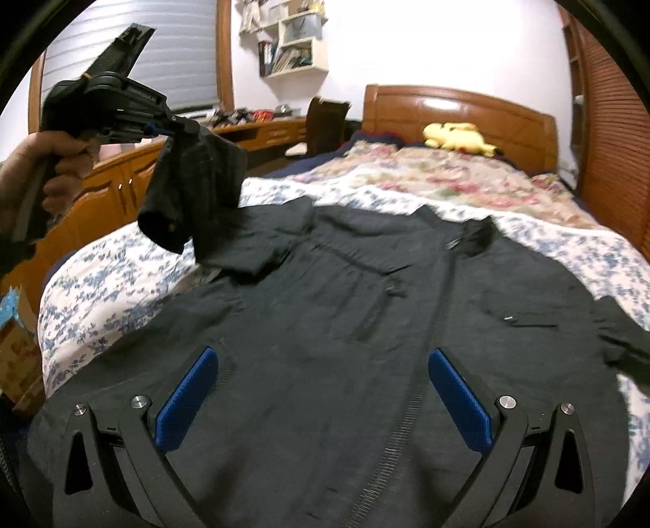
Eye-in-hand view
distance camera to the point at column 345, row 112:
141 cm
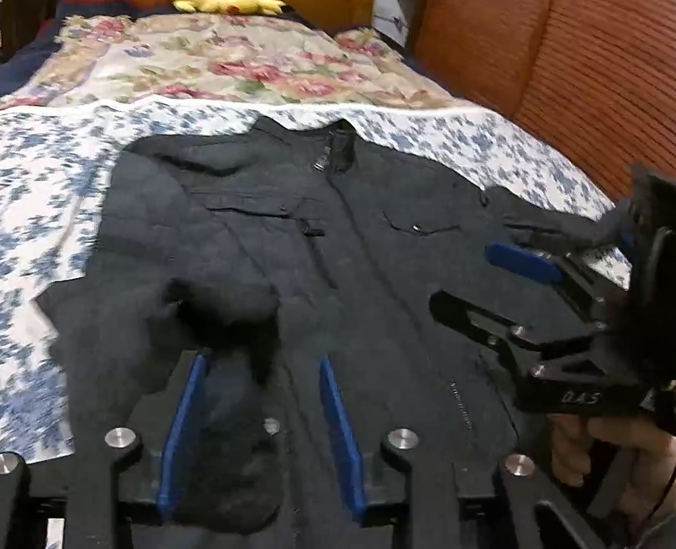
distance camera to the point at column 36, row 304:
24 cm
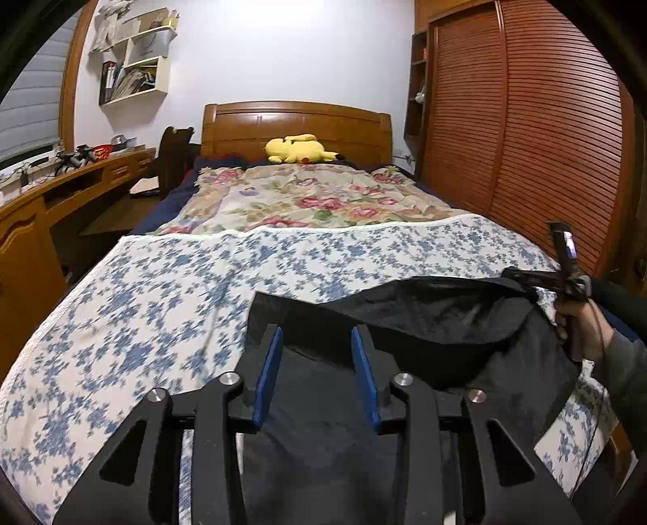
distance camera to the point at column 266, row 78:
137 cm
